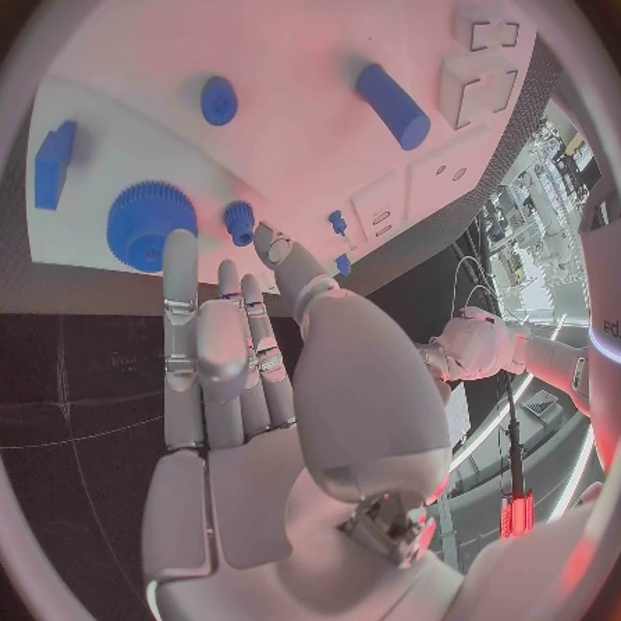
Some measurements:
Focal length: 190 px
Prompt: I'd like the distance from the camera to the surface at x=199, y=127. Measure in centimeters.
Response: 5.9 cm.

Prompt: Between the blue gear at x=149, y=226 and the surface at x=231, y=220, which is at greater depth?
Response: The surface at x=231, y=220.

Prompt: What's the z-distance of the surface at x=405, y=174 from the camera (centimeters)?
Response: 16.8 cm.

